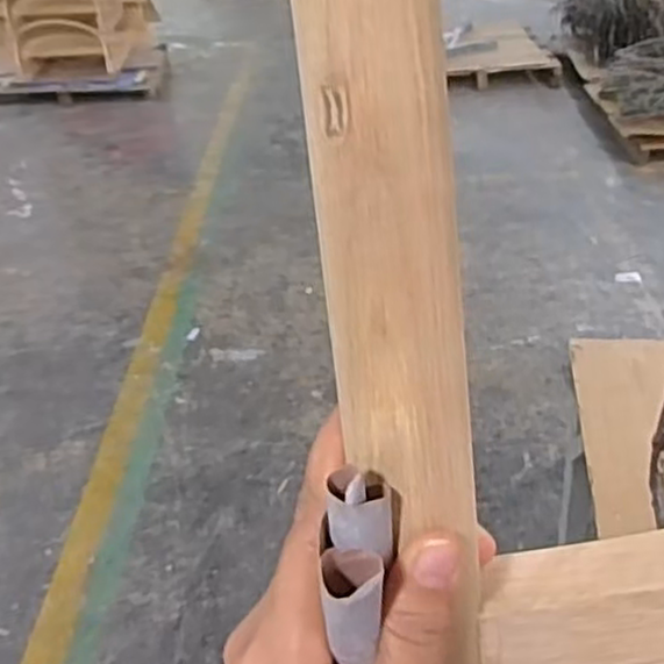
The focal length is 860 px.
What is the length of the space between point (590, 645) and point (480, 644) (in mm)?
44

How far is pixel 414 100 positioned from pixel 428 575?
0.123m

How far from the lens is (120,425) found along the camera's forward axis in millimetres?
2587

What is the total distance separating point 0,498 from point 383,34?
243.1 cm

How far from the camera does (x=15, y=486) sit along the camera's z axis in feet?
8.013

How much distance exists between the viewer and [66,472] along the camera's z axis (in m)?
2.580

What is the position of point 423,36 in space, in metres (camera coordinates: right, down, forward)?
(0.021, -0.064, 0.196)

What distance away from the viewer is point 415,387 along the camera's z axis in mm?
222

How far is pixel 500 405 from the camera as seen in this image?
103.42 inches

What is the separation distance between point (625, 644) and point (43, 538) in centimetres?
221.9

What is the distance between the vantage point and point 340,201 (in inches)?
8.22

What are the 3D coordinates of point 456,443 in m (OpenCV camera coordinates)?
(0.035, 0.031, 0.233)

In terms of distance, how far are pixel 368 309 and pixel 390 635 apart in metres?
0.092

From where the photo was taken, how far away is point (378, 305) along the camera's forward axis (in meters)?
0.214

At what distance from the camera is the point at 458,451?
0.767 ft

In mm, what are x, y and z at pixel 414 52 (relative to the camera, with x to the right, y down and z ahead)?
(19, -61, 196)

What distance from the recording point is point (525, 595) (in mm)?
270

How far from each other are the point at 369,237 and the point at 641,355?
5.350ft
